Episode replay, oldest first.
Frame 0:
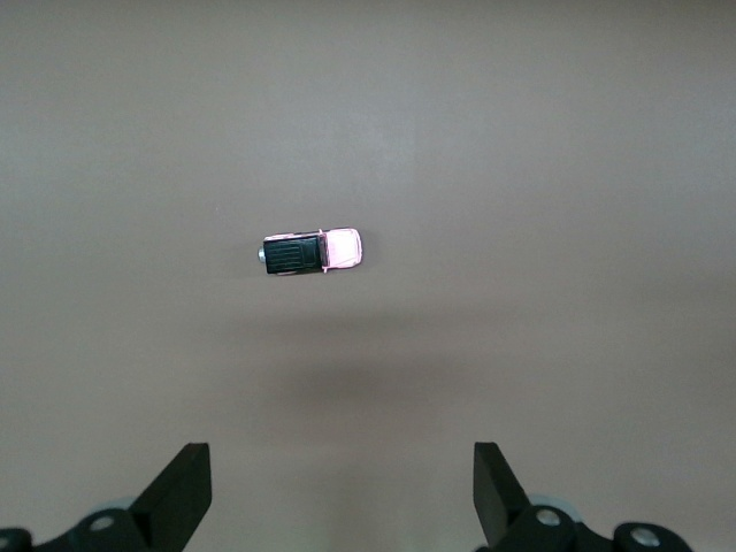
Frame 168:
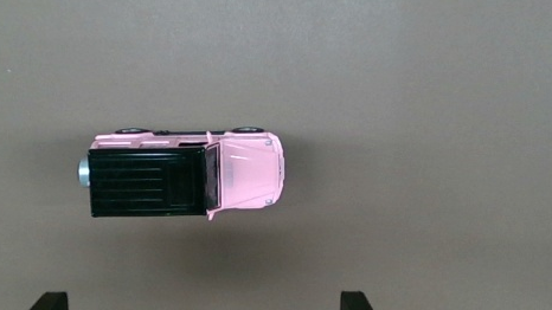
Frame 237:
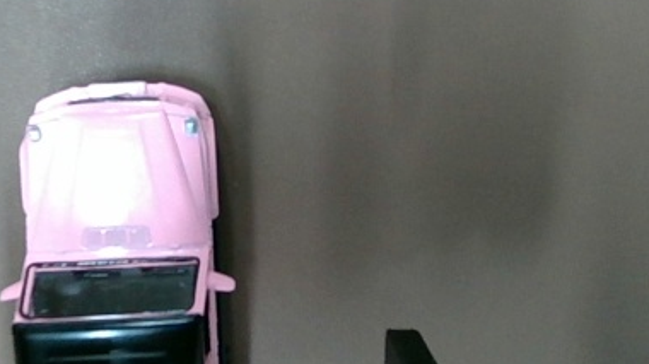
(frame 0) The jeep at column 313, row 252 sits 567 mm from the camera.
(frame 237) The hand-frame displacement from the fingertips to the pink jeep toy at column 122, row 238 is 16 mm to the left, 27 mm up and 3 mm back.
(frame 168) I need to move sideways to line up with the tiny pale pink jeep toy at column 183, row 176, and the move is 21 mm to the left.
